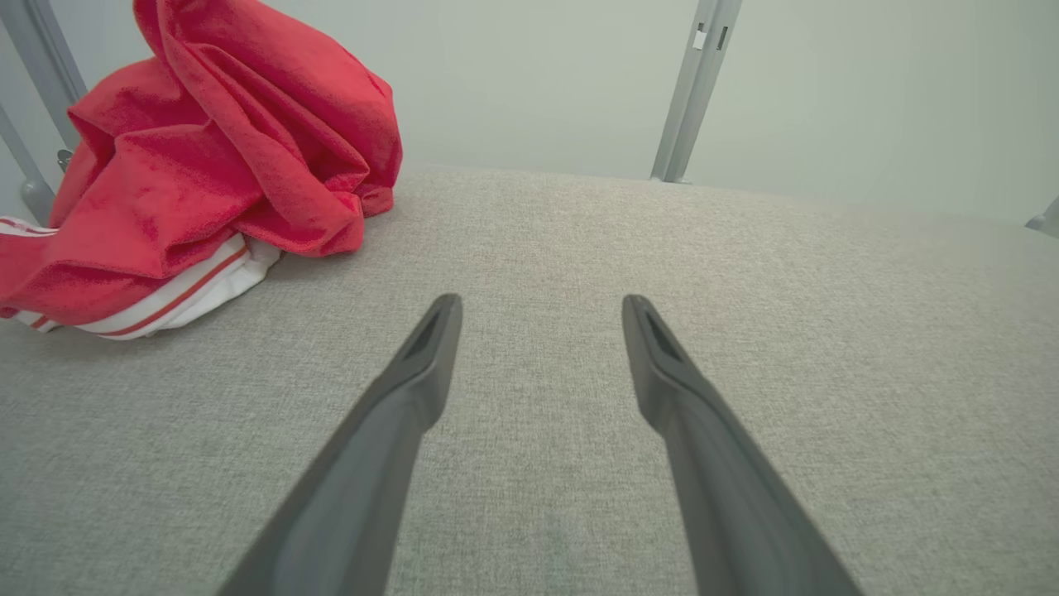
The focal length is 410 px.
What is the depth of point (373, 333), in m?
0.207
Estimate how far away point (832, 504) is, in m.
0.162
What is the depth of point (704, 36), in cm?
55.7
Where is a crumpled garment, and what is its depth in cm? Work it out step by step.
Pixel: (216, 157)
Edge pixels: (118, 339), (310, 28)
Apparent size = √((310 - 118)² + (339 - 28)²) = 365 px
Physical size ≈ 18.0 cm
Depth = focal length · physical size / apparent size = 410 · 18.0 / 365 = 20.2 cm
